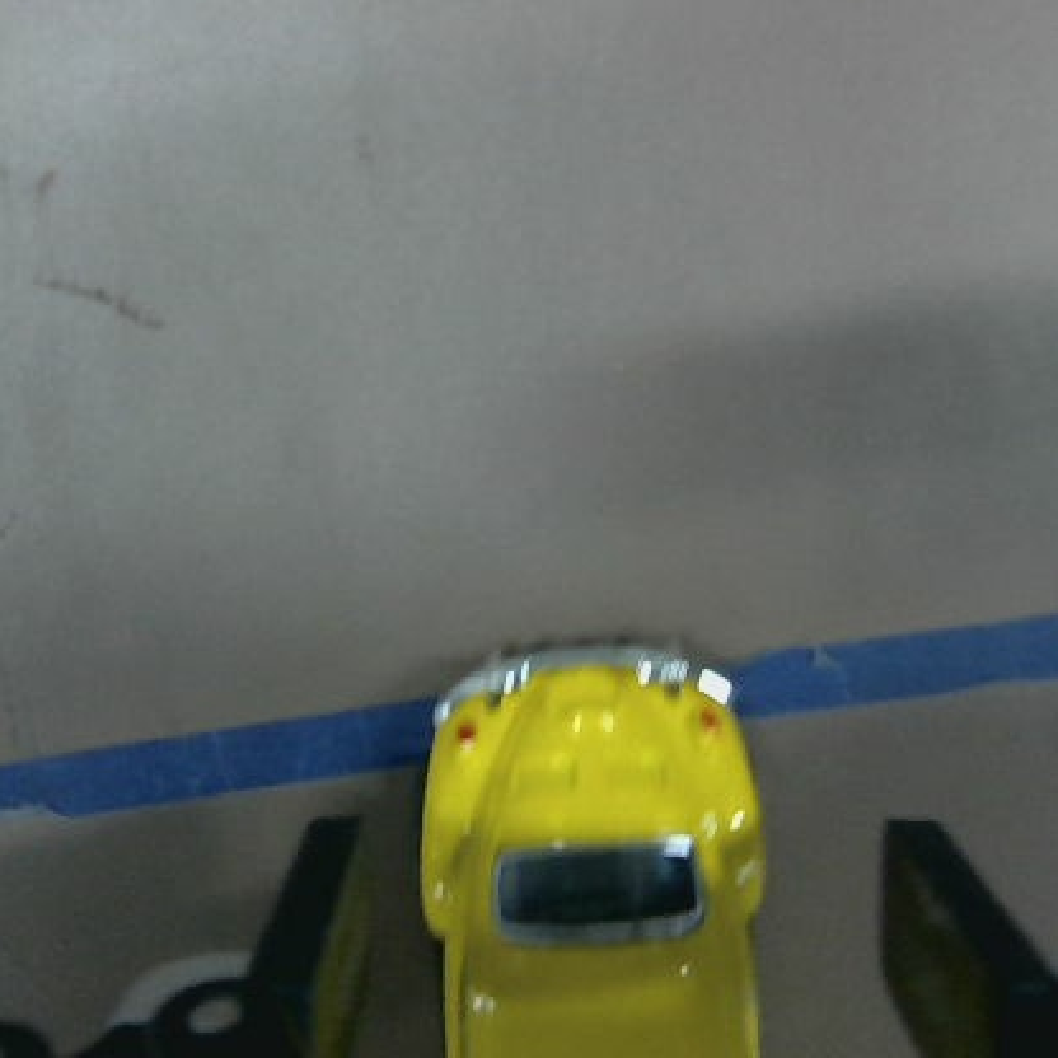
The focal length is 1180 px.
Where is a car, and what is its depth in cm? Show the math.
Pixel: (591, 835)
Edges: (420, 850), (764, 850)
Size in the image = 764 − 420 = 344 px
Physical size ≈ 4.5 cm
Distance = focal length × physical size / size in the image = 1180 × 4.5 / 344 = 15.4 cm
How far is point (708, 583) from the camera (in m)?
0.173
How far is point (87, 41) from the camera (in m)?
0.162
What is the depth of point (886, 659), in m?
0.174
